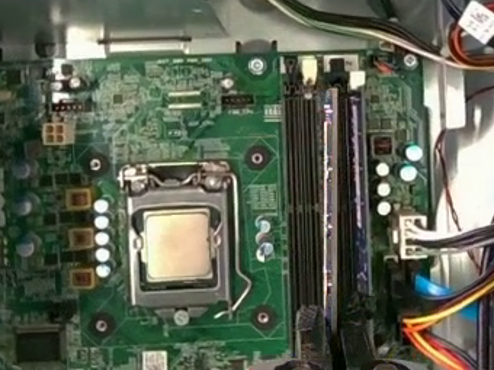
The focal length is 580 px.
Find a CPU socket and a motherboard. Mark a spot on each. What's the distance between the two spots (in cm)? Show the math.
CPU socket: at (180, 203), depth ≈ 26.4 cm
Motherboard: at (106, 206), depth ≈ 26.0 cm
Offset in the image plane ≈ 3.3 cm
Depth offset = 26.4 − 26.0 = 0.4 cm
Straight-line distance = √(offset in the image plane² + depth offset²) = √(3.3² + 0.4²) = 3.3 cm
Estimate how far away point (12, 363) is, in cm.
26.4
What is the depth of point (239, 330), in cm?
26.9
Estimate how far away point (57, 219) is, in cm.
26.5
